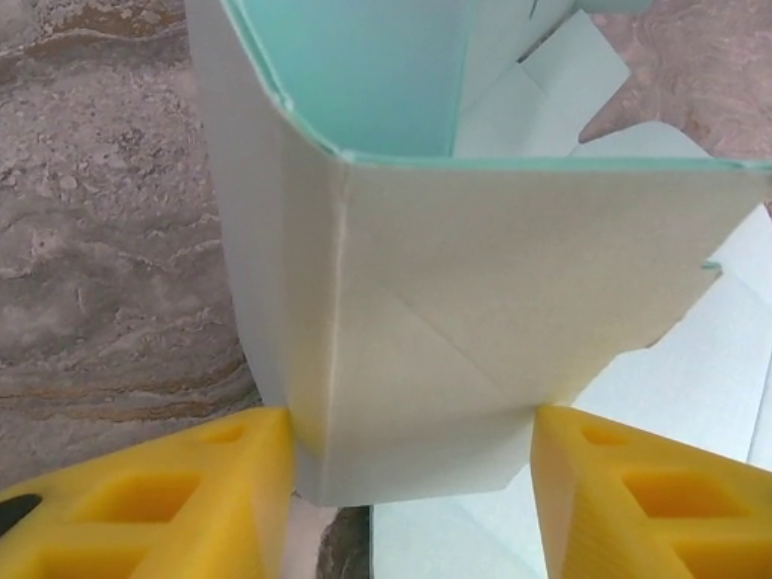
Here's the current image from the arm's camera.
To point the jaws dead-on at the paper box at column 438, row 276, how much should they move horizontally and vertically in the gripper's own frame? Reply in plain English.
Shift 0.3 cm to the right and 3.9 cm up.
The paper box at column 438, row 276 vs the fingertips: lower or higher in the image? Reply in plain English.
The paper box at column 438, row 276 is higher in the image.
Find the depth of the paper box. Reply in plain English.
About 6.4 cm from the camera.
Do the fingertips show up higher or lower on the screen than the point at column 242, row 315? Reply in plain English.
The fingertips are lower in the photo.
